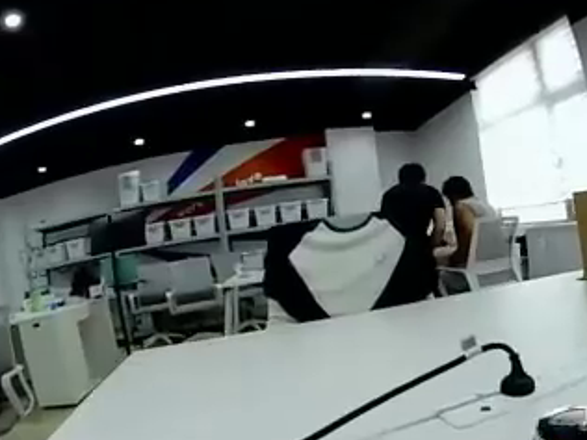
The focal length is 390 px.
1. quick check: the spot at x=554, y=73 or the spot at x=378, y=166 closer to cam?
That's the spot at x=554, y=73.
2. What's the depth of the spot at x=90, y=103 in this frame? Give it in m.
3.78 meters.
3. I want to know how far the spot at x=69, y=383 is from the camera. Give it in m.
Looks like 2.53 meters.
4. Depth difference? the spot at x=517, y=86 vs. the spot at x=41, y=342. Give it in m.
by 0.69 meters
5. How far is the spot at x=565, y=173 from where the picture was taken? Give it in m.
Roughly 2.67 meters from the viewpoint.
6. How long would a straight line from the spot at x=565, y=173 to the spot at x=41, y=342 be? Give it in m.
Looks like 4.42 meters.
